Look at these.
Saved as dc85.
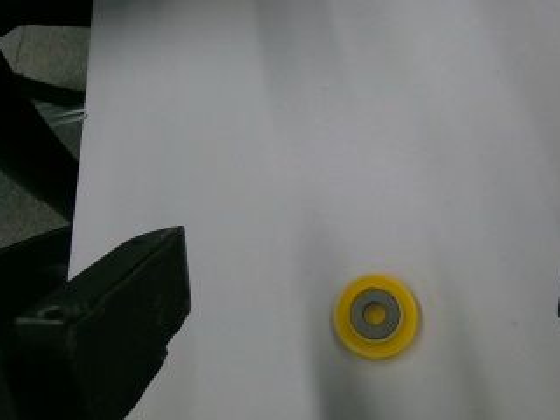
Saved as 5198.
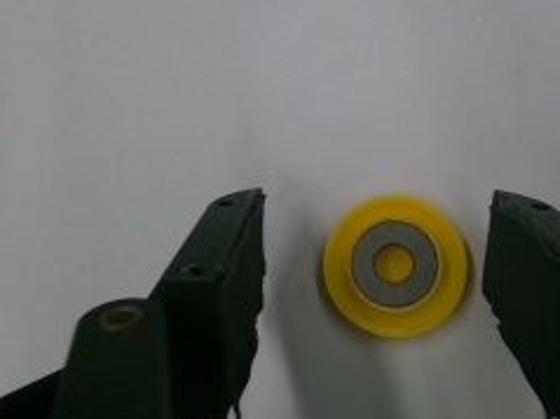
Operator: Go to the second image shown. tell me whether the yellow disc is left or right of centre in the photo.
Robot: Right.
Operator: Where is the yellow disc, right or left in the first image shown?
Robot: Right.
